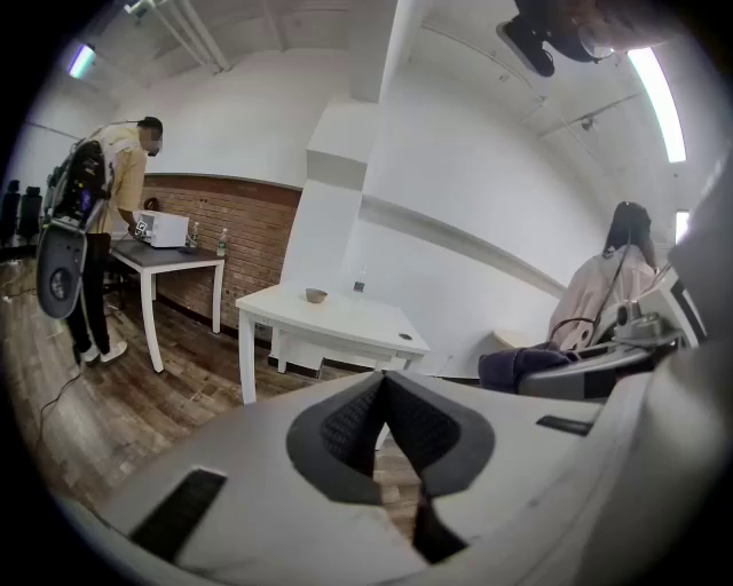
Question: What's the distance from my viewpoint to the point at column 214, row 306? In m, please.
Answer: 1.24 meters

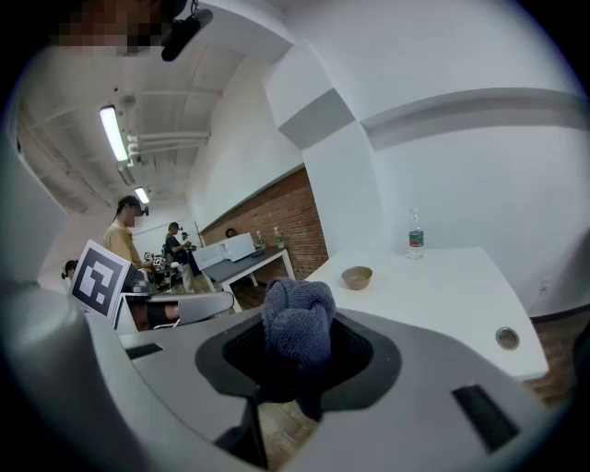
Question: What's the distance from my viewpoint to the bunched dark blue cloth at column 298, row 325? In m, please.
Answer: 0.07 meters

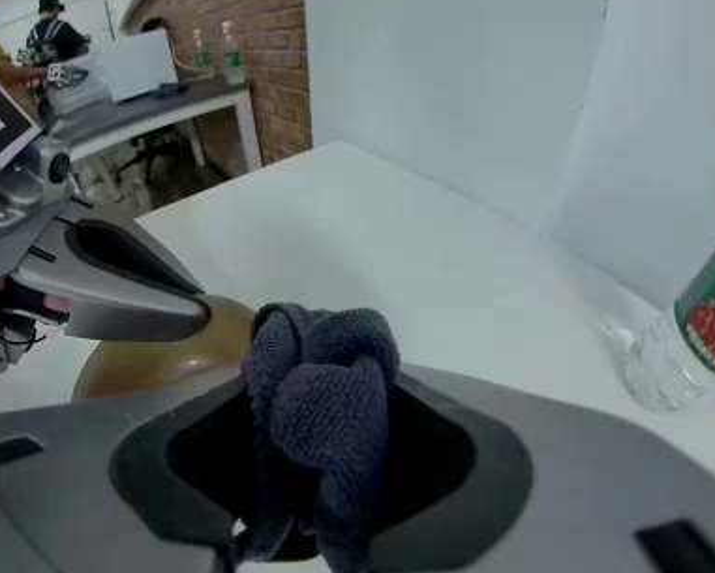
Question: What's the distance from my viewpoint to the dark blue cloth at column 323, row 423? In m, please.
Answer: 0.08 meters

